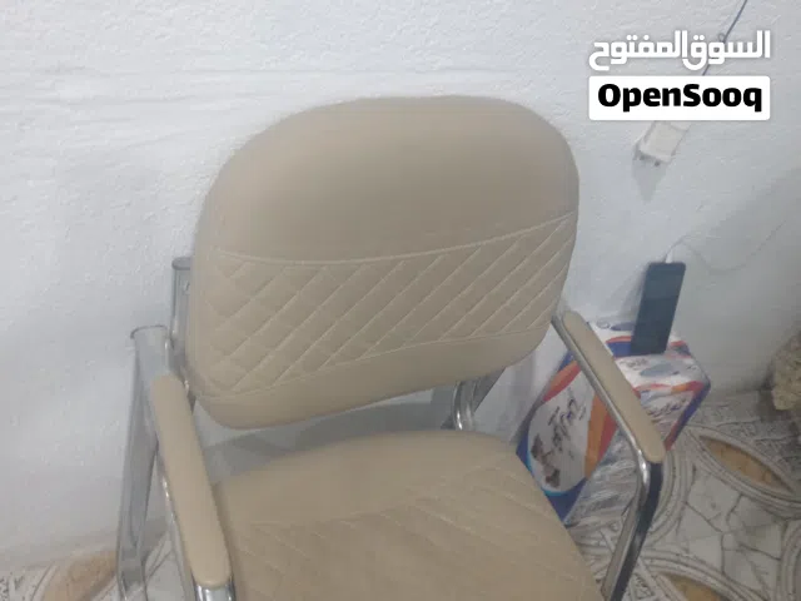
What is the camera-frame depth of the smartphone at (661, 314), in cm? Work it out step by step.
Edges: (666, 262), (646, 355)
Real size across the view ≈ 15.5 cm
Apparent size = √((666 − 646)² + (355 − 262)²) = 95 px
Focal length ≈ 830 px
Distance from the camera = focal length × real size / apparent size = 830 × 15.5 / 95 = 135.4 cm
